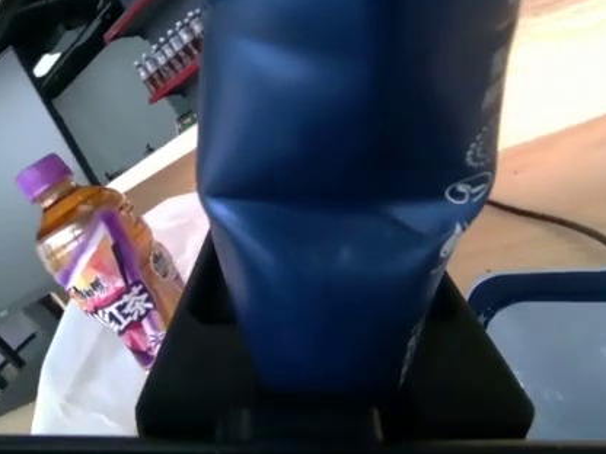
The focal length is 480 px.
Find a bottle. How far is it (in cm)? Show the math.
Position in the image: (107, 262)
Edges: (64, 287), (141, 221)
Span in pixels = sqrt((141 - 64)^2 + (287 - 221)^2) = 101 px
Physical span ≈ 6.0 cm
Depth = focal length * physical span / span in pixels = 480 * 6.0 / 101 = 28.5 cm
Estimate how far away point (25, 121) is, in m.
0.583
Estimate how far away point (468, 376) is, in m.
0.070
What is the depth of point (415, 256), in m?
0.055
